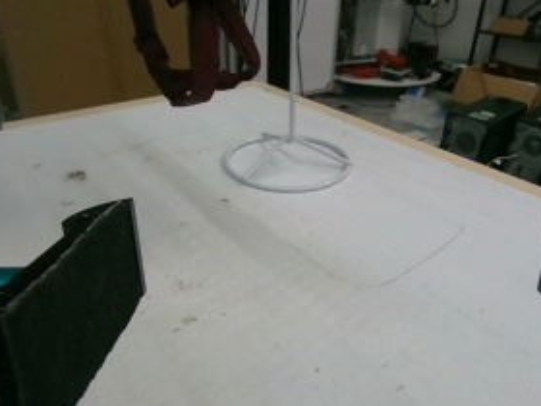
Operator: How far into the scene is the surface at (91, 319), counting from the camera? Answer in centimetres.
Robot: roughly 7.2 cm
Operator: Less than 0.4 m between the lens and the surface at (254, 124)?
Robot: no
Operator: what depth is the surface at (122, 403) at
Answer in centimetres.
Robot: roughly 21.5 cm
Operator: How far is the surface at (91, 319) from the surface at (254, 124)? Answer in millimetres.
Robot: roughly 503 mm
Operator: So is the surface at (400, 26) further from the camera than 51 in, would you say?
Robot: yes
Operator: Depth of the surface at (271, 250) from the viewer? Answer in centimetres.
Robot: roughly 32.3 cm
